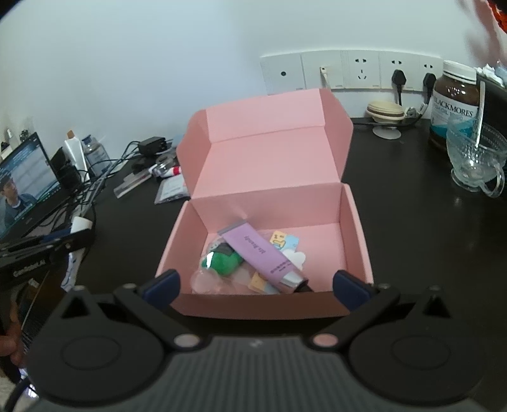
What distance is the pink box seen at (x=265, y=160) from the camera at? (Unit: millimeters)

268 millimeters.

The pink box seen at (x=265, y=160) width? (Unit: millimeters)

178 millimeters.

